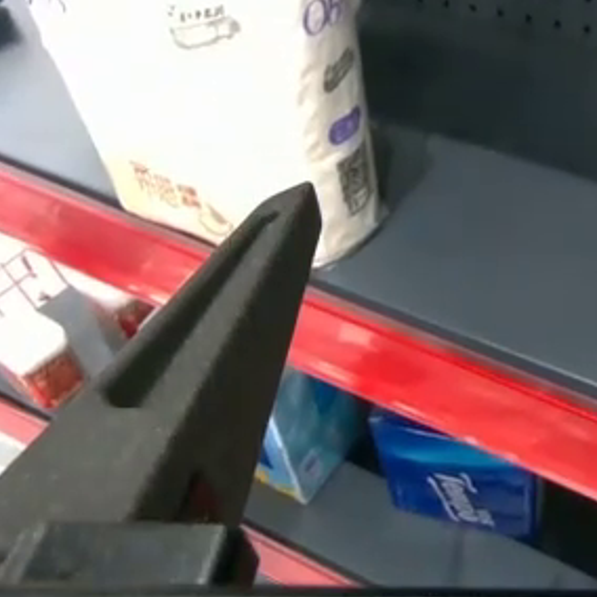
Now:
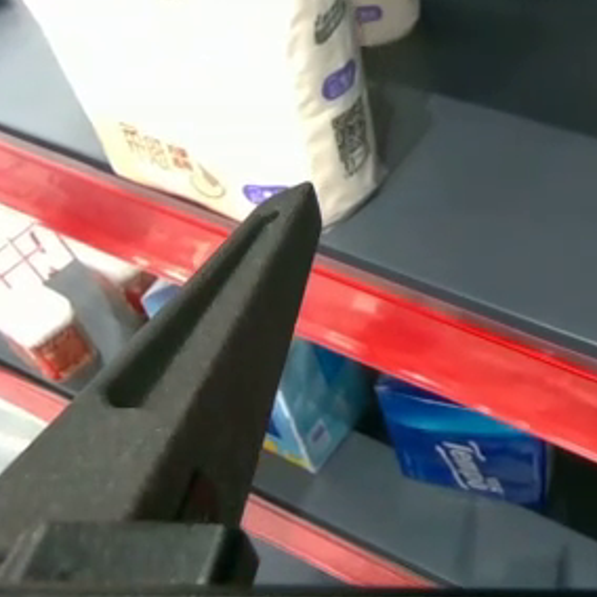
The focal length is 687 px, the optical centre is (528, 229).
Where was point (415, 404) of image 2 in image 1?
[407, 436]
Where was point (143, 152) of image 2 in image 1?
[153, 190]
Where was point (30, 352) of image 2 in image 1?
[22, 379]
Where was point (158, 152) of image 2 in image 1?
[167, 190]
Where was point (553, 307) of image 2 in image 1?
[547, 345]
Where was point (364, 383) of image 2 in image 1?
[357, 415]
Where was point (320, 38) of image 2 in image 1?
[329, 87]
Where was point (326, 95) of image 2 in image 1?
[333, 140]
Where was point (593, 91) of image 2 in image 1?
[587, 134]
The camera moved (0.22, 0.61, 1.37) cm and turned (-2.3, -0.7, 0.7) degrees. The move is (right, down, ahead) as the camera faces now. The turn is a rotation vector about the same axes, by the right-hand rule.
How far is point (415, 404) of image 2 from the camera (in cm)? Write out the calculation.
In image 1: (407, 436)
Lens distortion: small
Corrected for the turn = (407, 436) rotated by (2.3, 0.7, -0.7) degrees = (419, 407)
Parallax in x = 419 - 415 = 4 px, too small to triangulate
Depth by eye ≈ 53.8 cm
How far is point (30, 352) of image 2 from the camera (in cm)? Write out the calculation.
In image 1: (22, 379)
Lens distortion: too large to triangulate
Depth by eye ≈ 76.2 cm
